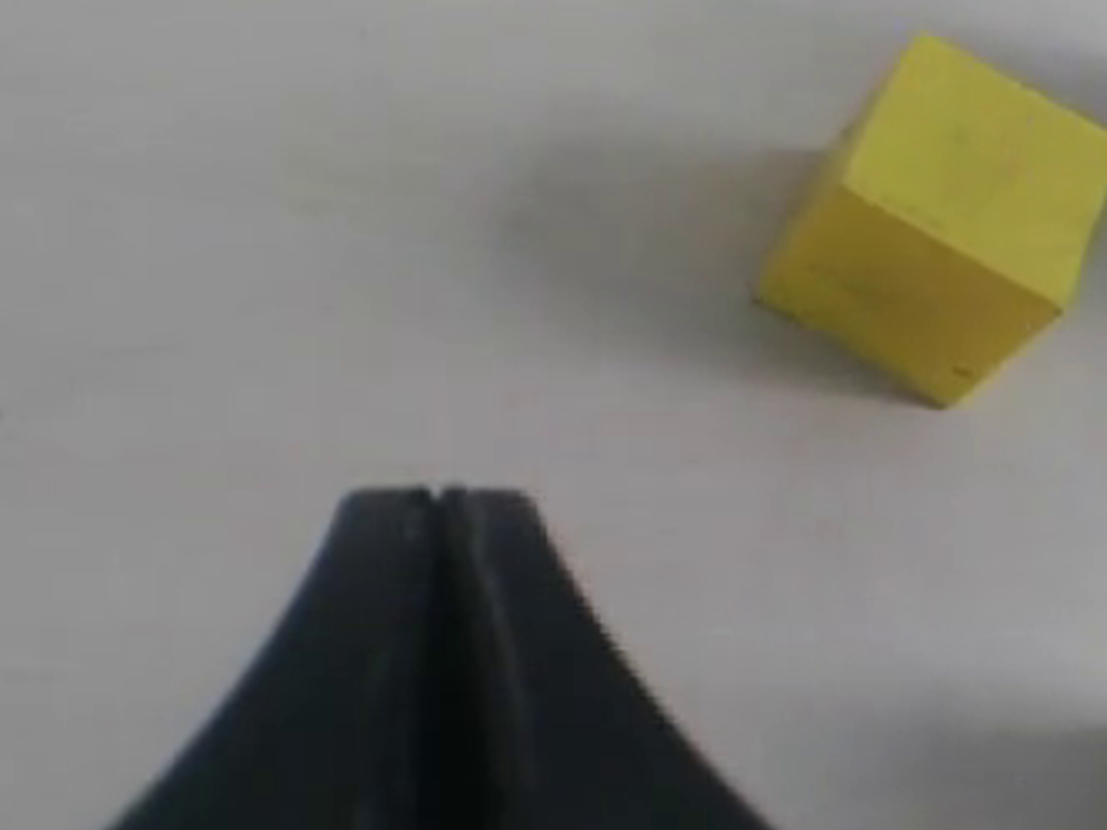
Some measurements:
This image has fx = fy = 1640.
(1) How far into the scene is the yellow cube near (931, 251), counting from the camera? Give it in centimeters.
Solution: 39.8 cm.
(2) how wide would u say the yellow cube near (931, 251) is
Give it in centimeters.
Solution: 6.5 cm.
